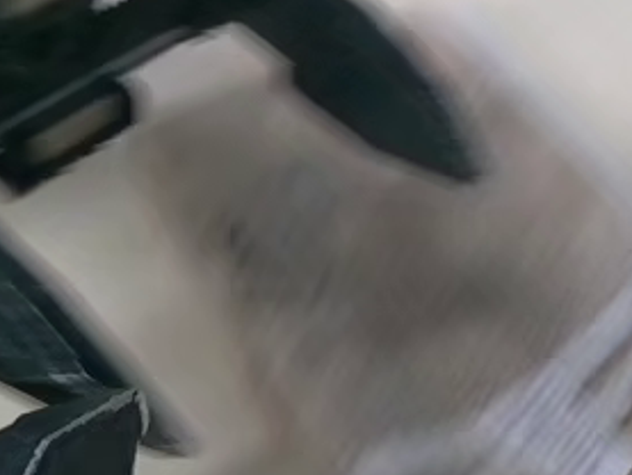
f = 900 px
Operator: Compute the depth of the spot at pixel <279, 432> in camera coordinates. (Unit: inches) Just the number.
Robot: 8.9
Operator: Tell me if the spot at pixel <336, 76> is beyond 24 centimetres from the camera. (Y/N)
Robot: N
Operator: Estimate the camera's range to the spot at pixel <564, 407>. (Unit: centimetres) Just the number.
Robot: 23.2
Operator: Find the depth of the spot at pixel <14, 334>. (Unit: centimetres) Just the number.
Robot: 13.6
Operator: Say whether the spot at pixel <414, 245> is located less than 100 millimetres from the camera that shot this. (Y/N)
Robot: N
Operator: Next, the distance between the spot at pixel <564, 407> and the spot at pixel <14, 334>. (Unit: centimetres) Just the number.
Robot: 14.9
